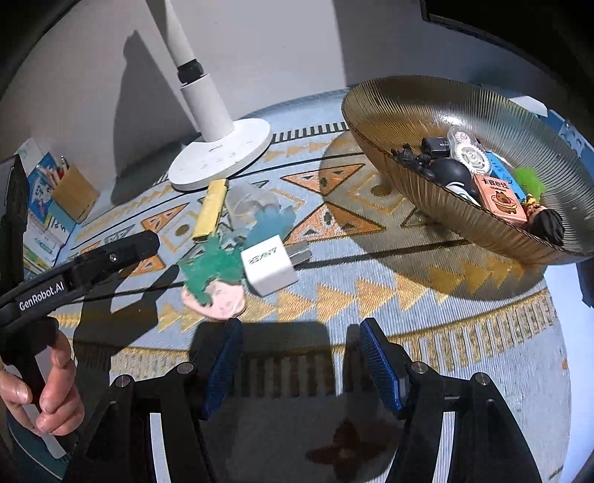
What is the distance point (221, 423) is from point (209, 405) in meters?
0.080

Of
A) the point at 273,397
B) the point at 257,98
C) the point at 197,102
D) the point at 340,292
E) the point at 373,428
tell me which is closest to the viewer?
the point at 373,428

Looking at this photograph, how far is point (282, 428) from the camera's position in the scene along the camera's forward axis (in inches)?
4.27

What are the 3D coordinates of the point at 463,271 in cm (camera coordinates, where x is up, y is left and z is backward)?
(-0.6, -11.6, -13.2)

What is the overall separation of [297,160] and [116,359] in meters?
0.279

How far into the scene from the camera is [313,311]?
144mm

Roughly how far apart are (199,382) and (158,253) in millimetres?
188

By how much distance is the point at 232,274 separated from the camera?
15.0 cm

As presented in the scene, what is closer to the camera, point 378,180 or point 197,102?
point 378,180

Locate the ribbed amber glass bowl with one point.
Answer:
(401, 123)

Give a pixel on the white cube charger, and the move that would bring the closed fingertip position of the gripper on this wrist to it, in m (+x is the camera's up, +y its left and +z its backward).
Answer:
[269,266], offset (0.035, 0.019, -0.008)

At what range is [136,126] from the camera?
0.292 meters

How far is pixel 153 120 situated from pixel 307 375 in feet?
1.493

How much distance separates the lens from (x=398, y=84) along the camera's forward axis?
183 mm

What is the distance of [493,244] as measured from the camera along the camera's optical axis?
89mm

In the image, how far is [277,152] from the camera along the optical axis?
0.251 metres

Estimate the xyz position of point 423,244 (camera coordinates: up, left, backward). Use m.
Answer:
(0.014, -0.091, -0.150)

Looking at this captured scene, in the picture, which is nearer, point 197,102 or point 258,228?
point 258,228

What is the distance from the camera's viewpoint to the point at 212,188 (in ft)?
0.724
